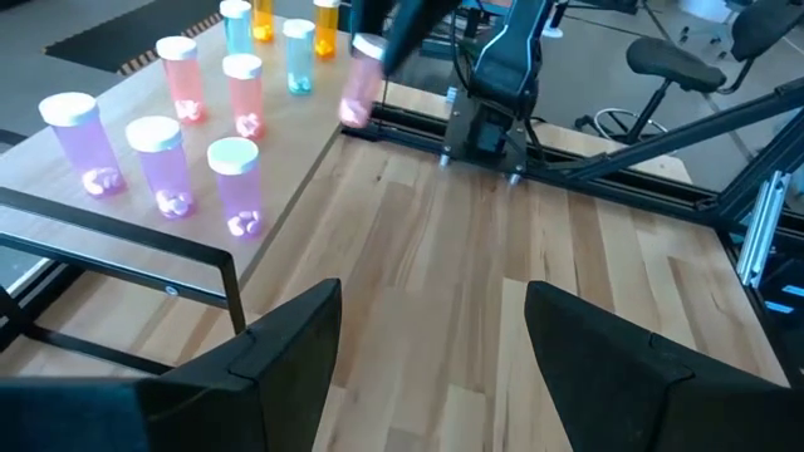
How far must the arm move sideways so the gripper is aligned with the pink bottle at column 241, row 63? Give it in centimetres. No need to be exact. Left 13 centimetres.
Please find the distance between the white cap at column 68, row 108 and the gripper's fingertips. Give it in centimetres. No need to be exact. 25 centimetres.
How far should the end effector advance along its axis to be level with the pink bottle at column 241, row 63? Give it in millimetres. 225 millimetres.
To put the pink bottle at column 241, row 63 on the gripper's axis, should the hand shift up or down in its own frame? Up.
